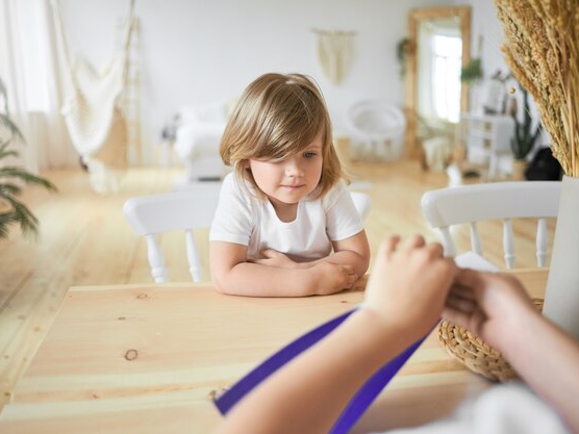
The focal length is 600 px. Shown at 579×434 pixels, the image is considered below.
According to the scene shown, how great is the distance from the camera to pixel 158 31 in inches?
284

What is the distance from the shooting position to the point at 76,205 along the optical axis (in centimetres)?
491

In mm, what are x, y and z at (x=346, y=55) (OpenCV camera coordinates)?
(729, -2074, 7784)

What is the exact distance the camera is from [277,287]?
0.90 m

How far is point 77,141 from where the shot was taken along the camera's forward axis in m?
4.93

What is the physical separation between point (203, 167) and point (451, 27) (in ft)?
12.8

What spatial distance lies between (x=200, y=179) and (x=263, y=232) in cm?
504

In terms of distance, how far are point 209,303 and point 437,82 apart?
7.34 metres

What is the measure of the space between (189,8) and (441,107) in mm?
3365

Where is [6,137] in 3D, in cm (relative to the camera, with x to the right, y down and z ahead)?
(-238, -66, 505)

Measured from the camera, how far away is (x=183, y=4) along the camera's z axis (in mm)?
7233

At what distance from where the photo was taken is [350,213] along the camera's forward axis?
1.10m

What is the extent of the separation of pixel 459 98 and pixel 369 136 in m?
1.33

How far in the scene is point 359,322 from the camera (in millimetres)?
435

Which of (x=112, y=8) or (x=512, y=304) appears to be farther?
(x=112, y=8)

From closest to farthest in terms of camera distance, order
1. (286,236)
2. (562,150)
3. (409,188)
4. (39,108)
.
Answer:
(562,150) < (286,236) < (409,188) < (39,108)

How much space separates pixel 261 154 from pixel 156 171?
245 inches

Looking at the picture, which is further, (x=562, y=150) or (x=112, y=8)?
(x=112, y=8)

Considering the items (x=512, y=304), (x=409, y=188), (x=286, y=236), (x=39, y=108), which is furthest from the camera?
(x=39, y=108)

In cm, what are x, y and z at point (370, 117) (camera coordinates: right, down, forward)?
(105, -130, 786)

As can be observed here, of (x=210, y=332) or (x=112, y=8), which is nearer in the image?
(x=210, y=332)

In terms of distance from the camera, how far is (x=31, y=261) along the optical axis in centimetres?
334

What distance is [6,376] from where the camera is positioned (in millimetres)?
2007
